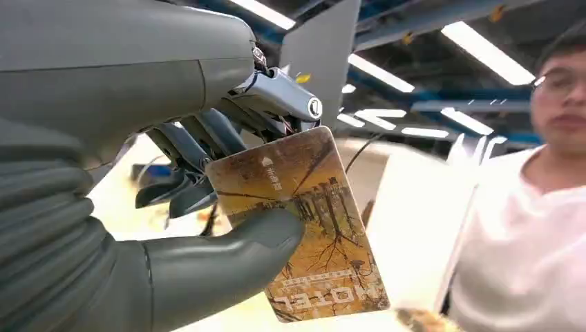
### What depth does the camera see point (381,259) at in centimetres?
It's about 44.3 centimetres away.

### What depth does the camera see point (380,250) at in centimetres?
It's about 44.0 centimetres away.

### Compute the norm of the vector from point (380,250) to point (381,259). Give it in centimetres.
approx 1.4 centimetres

